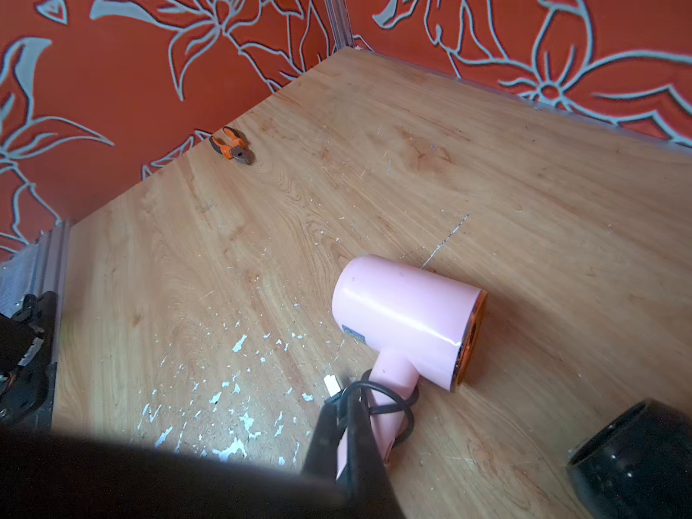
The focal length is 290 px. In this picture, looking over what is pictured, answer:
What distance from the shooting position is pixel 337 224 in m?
0.382

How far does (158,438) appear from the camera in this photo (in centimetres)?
29.1

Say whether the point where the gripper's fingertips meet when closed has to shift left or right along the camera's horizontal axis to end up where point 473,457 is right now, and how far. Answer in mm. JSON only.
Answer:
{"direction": "right", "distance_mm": 94}

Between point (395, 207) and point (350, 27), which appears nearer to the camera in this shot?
point (395, 207)

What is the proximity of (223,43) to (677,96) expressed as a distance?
722 millimetres

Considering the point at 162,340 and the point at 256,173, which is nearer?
the point at 162,340

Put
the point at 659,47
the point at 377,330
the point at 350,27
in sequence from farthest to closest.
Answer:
1. the point at 350,27
2. the point at 659,47
3. the point at 377,330

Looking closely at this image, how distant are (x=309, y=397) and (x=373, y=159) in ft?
1.032

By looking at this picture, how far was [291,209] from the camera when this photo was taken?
423 millimetres

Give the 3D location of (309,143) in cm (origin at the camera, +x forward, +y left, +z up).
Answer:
(50.5, 6.5, 19.0)

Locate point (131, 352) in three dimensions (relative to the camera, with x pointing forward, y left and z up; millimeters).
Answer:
(361, 267, -108)

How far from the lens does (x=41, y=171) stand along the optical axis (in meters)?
0.548

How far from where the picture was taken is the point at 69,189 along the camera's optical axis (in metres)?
0.585

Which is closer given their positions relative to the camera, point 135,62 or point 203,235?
point 203,235

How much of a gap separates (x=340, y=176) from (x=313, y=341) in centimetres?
23.6

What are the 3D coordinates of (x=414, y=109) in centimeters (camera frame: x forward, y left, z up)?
(47.3, -11.3, 23.0)

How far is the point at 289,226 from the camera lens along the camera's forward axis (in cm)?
40.7

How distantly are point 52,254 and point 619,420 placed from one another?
82.2 centimetres

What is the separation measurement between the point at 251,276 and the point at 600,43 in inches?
19.20

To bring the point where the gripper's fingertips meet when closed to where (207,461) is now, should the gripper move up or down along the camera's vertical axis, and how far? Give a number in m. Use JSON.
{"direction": "up", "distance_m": 0.028}

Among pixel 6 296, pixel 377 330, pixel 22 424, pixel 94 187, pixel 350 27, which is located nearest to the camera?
pixel 377 330

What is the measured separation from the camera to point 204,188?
52.1cm

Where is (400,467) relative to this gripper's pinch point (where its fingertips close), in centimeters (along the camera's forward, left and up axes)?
(12.9, -4.1, -9.9)

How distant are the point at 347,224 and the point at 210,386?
23.2 cm

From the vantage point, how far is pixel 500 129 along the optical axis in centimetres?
39.2

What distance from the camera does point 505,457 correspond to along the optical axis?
21.2cm

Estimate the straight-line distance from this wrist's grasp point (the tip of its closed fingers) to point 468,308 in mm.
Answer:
135
